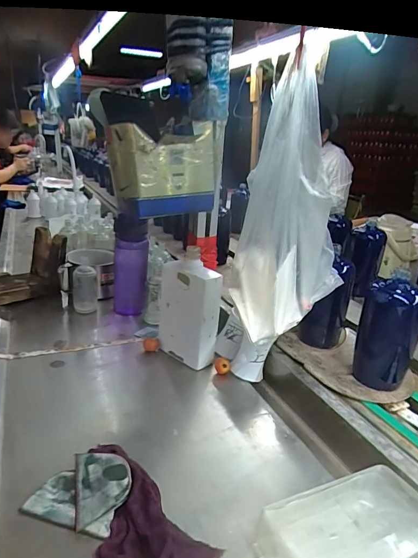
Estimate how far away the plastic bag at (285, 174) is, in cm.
47.2
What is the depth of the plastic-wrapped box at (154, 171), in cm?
60.4
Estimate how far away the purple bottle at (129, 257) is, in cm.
80.8
